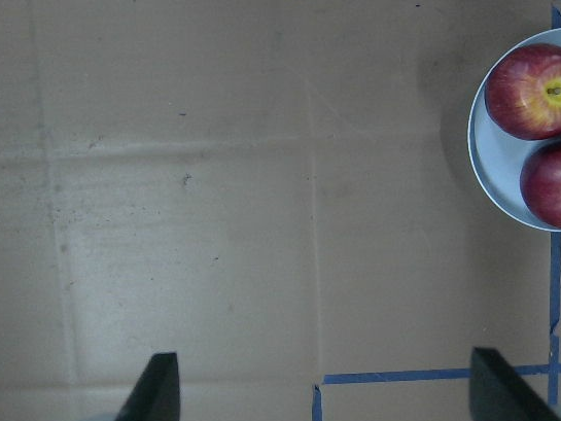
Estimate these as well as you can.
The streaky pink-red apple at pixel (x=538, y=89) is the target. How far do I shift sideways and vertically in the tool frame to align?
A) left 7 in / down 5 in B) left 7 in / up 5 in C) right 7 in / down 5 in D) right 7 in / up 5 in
D
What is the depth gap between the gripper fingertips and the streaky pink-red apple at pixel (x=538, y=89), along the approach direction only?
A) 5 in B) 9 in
B
